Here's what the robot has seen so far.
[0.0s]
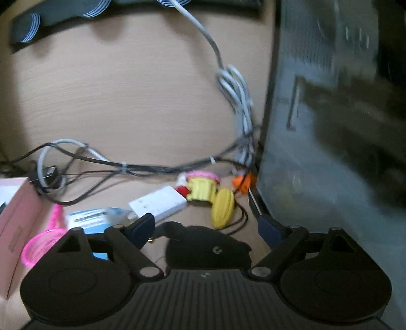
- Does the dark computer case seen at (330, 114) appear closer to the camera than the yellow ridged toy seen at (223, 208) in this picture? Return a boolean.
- True
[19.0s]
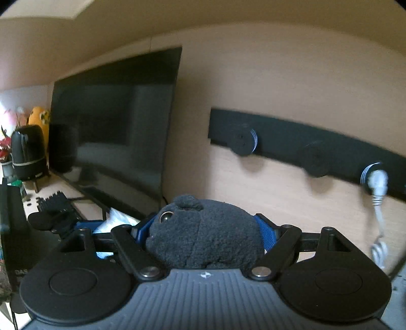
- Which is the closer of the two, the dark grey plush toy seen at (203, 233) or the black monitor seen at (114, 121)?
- The dark grey plush toy.
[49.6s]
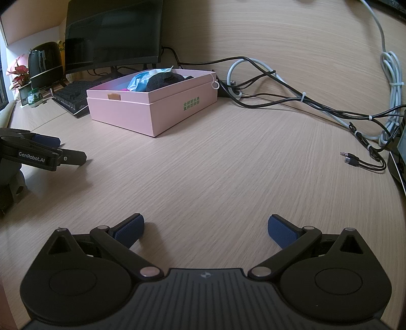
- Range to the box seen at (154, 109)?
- 0.246 meters.
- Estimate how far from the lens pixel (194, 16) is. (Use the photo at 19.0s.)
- 0.313 meters.
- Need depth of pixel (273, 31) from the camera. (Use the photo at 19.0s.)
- 0.289 meters.
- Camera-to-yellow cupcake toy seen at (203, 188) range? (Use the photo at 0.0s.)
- 0.283 meters.
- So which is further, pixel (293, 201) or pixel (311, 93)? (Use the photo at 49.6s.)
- Pixel (311, 93).
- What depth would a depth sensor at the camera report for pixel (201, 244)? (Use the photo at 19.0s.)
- 0.089 meters.
